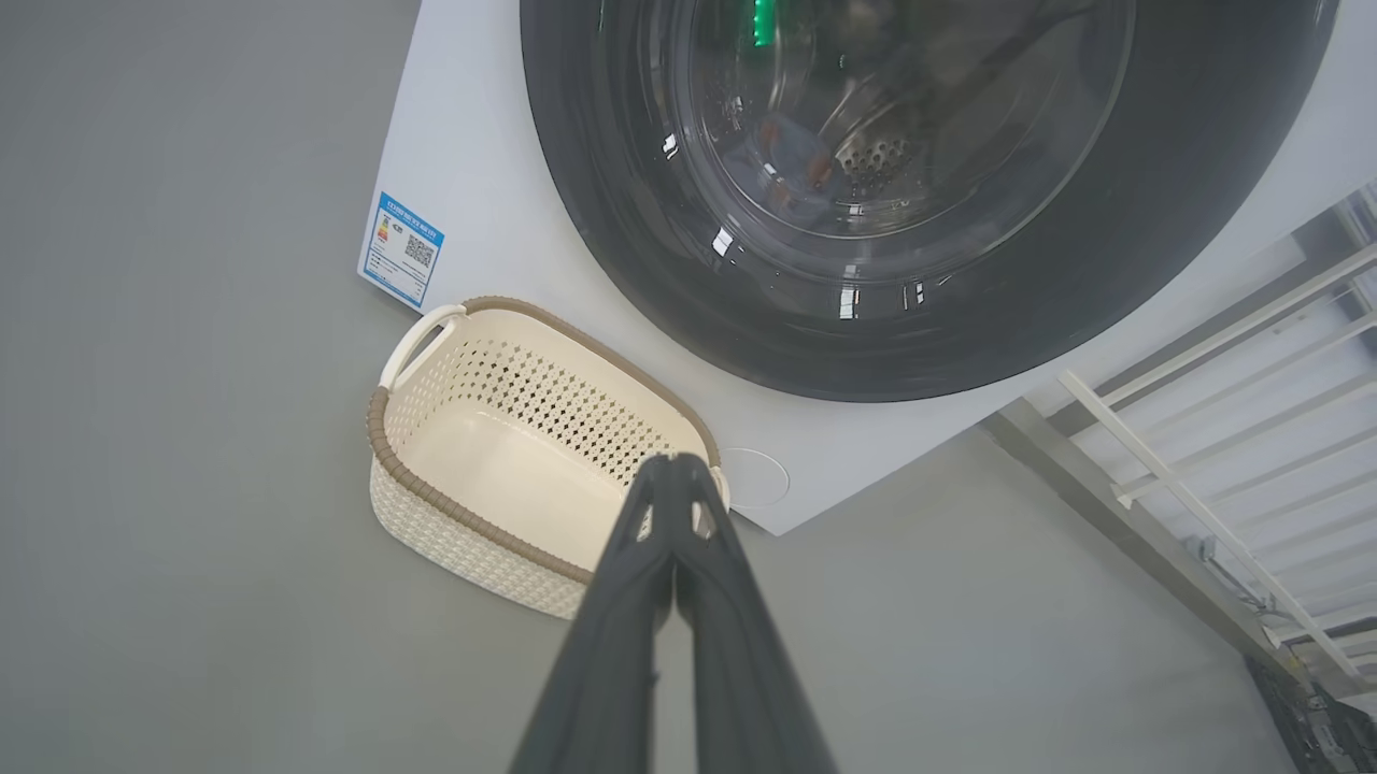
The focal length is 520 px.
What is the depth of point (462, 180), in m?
0.445
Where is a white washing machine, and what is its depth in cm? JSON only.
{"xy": [977, 243], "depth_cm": 38.4}
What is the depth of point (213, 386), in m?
0.420
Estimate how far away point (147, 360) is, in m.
0.400
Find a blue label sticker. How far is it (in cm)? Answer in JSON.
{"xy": [403, 243], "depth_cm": 50.0}
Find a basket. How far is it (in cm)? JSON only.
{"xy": [519, 420], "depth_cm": 56.5}
